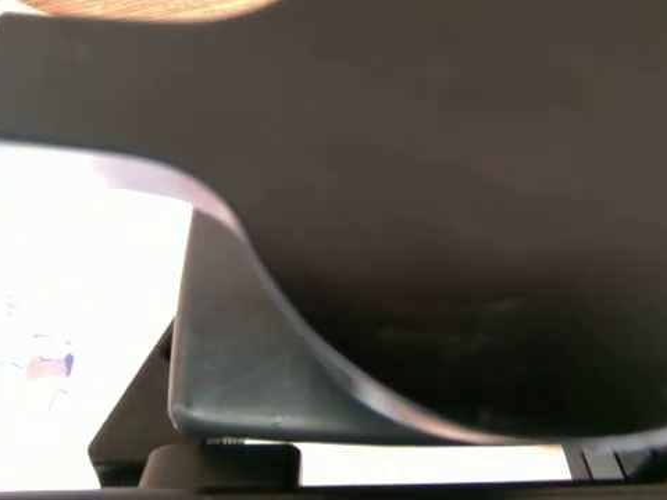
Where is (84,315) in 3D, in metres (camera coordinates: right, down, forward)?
(-0.170, 0.045, 0.313)

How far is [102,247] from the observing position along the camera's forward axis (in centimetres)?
29.1

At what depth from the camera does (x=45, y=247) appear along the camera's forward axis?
1.000 feet

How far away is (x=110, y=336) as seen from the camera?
311 millimetres

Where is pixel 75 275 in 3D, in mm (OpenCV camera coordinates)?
(-171, 17, 305)

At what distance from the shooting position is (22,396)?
0.336m

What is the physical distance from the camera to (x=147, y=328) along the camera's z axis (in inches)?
11.80

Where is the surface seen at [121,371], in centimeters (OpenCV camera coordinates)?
(-14.5, 8.3, 31.4)

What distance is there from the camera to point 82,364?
12.72 inches

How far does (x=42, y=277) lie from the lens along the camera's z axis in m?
0.313

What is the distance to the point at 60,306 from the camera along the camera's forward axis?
1.036ft

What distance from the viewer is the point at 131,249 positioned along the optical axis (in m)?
0.285
